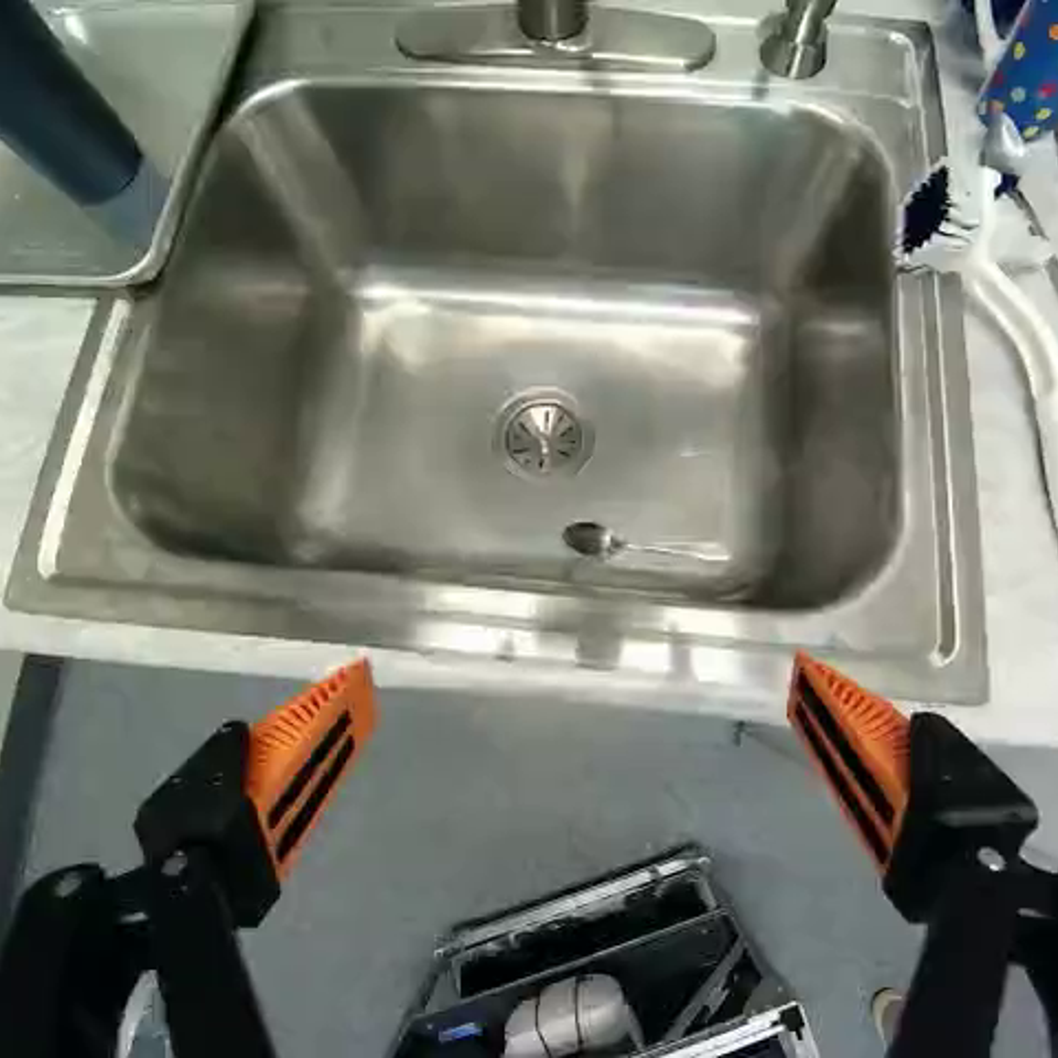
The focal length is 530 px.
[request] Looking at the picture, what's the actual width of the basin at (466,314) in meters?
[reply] 0.614
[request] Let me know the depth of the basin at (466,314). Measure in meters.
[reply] 0.572
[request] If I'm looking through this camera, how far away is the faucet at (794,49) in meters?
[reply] 0.391
